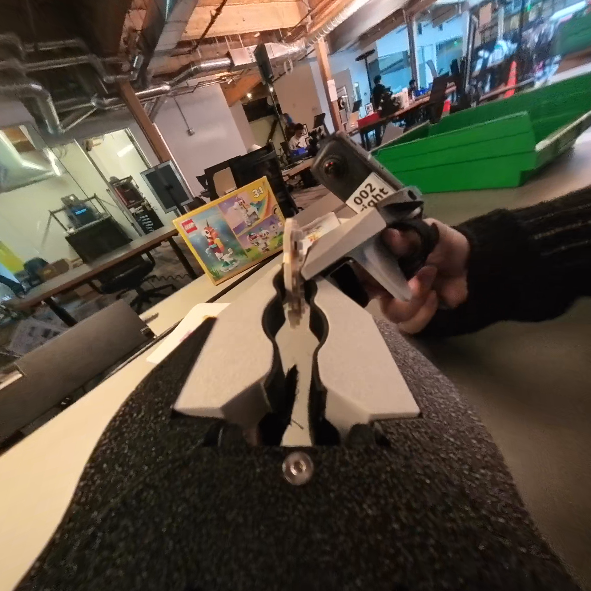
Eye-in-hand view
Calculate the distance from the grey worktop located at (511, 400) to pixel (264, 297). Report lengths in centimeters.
16.7 cm
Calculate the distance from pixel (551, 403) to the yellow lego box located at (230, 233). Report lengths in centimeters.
47.2 cm
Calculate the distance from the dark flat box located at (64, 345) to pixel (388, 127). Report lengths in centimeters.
472.4 cm
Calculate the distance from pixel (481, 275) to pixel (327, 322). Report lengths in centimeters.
16.5 cm
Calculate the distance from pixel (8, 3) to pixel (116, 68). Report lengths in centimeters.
123.1 cm
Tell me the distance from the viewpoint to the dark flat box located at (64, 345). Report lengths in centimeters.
42.1 cm
